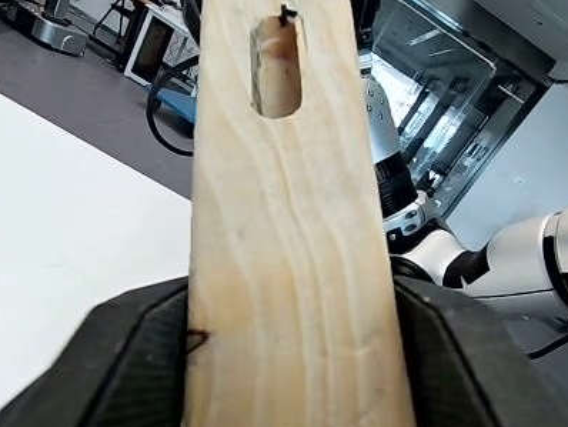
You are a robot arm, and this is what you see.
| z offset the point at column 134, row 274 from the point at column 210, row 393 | 36 centimetres |
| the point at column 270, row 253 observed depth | 8 centimetres |
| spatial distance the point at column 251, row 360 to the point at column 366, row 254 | 3 centimetres |
